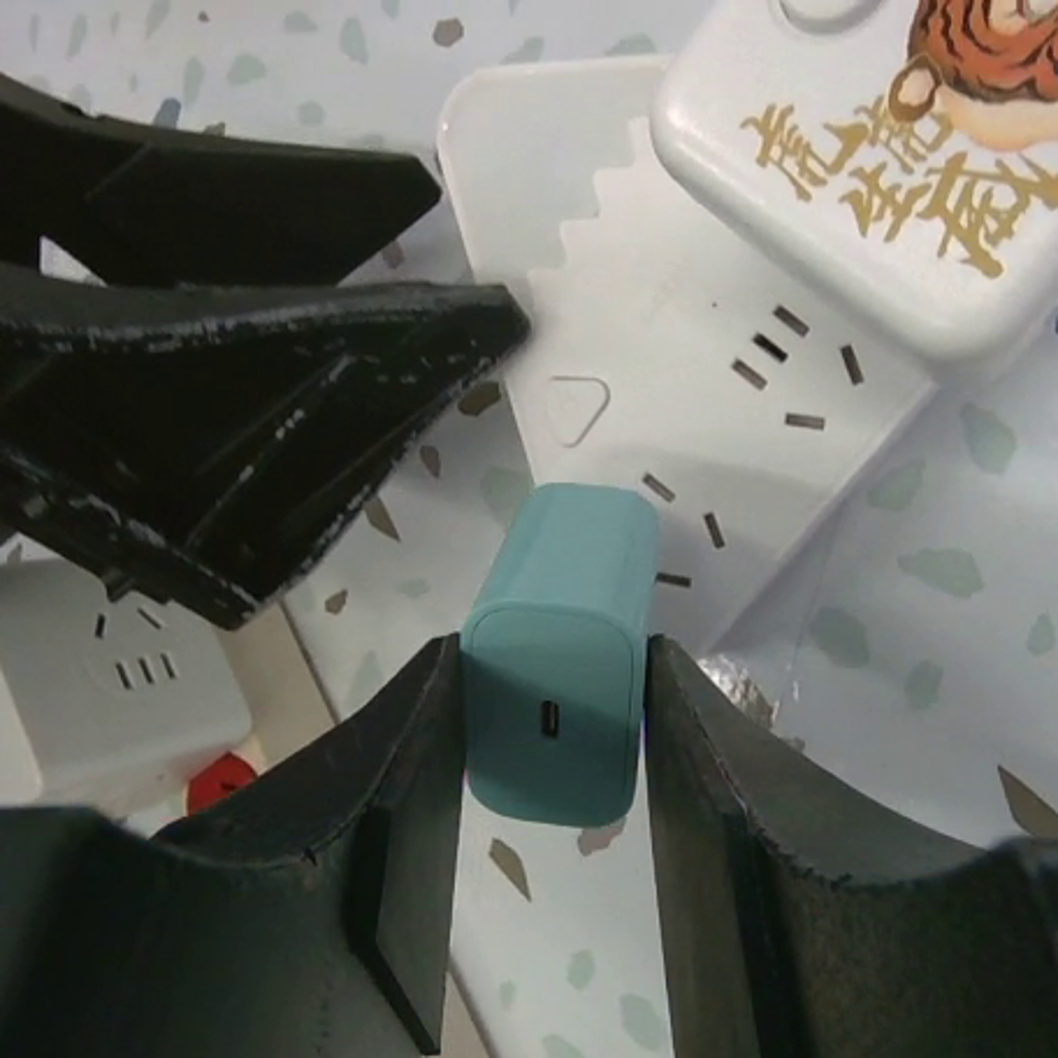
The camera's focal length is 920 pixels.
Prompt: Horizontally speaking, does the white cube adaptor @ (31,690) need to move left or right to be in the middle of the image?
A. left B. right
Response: B.

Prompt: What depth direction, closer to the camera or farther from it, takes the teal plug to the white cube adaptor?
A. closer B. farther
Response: B.

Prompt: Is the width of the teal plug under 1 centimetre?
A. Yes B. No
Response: B.

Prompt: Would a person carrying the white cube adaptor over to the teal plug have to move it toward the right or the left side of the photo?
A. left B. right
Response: B.

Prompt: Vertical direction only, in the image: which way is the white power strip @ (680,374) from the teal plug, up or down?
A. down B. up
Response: B.

